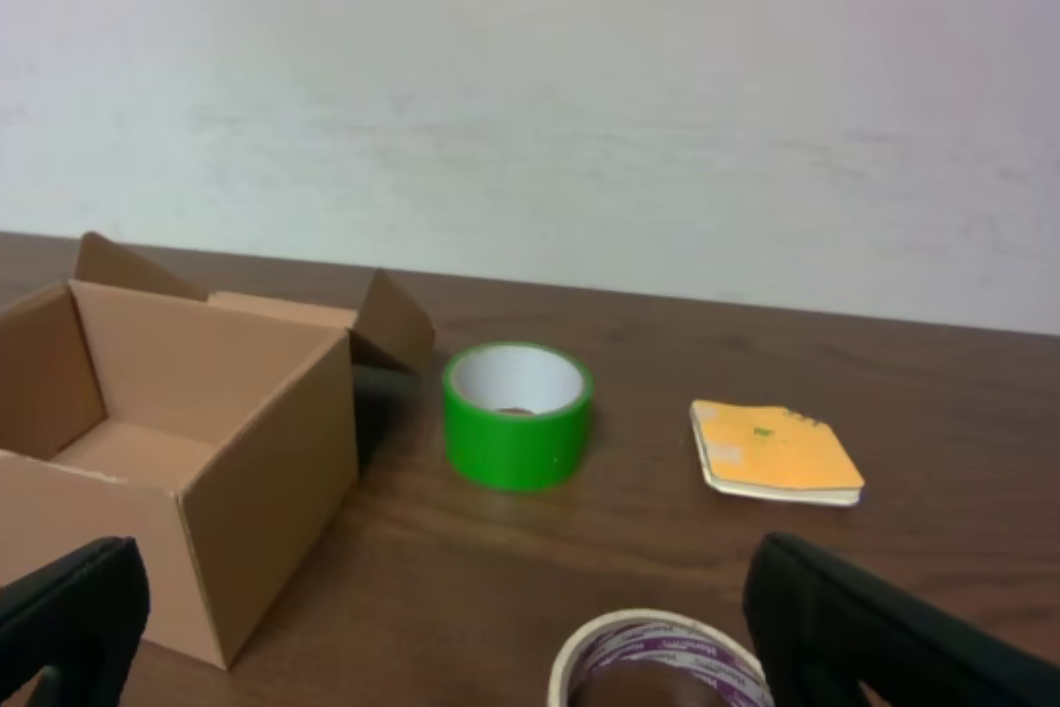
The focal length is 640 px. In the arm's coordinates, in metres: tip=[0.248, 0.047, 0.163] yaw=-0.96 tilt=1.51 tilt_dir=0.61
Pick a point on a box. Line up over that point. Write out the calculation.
Box: pixel (128, 409)
Spot straight below the gripper: below the picture
Offset right in the picture ≈ -0.206 m
Offset up in the picture ≈ 0.277 m
Picture right, in the arm's axes = (cos(yaw), sin(yaw)) = (cos(-0.96), sin(-0.96)) = (0.574, -0.819)
Picture up, in the arm's axes = (-sin(yaw), cos(yaw)) = (0.819, 0.574)
Move = offset right × picture right + offset up × picture up = -0.206 × (0.574, -0.819) + 0.277 × (0.819, 0.574) = (0.109, 0.328) m
Goal = tip + move = (0.248, 0.047) + (0.109, 0.328) = (0.357, 0.375) m
Distance to move = √(0.109² + 0.328²) = 0.346 m
Already lined up (within 0.02 m)? 0.346 ≥ 0.02, so no
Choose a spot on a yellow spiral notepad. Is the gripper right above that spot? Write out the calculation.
Yellow spiral notepad: pixel (774, 458)
Spot straight below the gripper: below the picture
Offset right in the picture ≈ 0.185 m
Offset up in the picture ≈ 0.223 m
Picture right, in the arm's axes = (cos(yaw), sin(yaw)) = (cos(-0.96), sin(-0.96)) = (0.574, -0.819)
Picture up, in the arm's axes = (-sin(yaw), cos(yaw)) = (0.819, 0.574)
Move = offset right × picture right + offset up × picture up = 0.185 × (0.574, -0.819) + 0.223 × (0.819, 0.574) = (0.289, -0.024) m
Goal = tip + move = (0.248, 0.047) + (0.289, -0.024) = (0.537, 0.023) m
Distance to move = √(0.289² + (-0.024)²) = 0.290 m
Lined up (within 0.02 m)? 0.290 ≥ 0.02, so no
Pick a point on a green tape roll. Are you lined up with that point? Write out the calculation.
Green tape roll: pixel (517, 383)
Spot straight below the gripper: below the picture
Offset right in the picture ≈ 0.047 m
Offset up in the picture ≈ 0.293 m
Picture right, in the arm's axes = (cos(yaw), sin(yaw)) = (cos(-0.96), sin(-0.96)) = (0.574, -0.819)
Picture up, in the arm's axes = (-sin(yaw), cos(yaw)) = (0.819, 0.574)
Move = offset right × picture right + offset up × picture up = 0.047 × (0.574, -0.819) + 0.293 × (0.819, 0.574) = (0.267, 0.130) m
Goal = tip + move = (0.248, 0.047) + (0.267, 0.130) = (0.515, 0.177) m
Distance to move = √(0.267² + 0.130²) = 0.297 m
Lined up (within 0.02 m)? 0.297 ≥ 0.02, so no
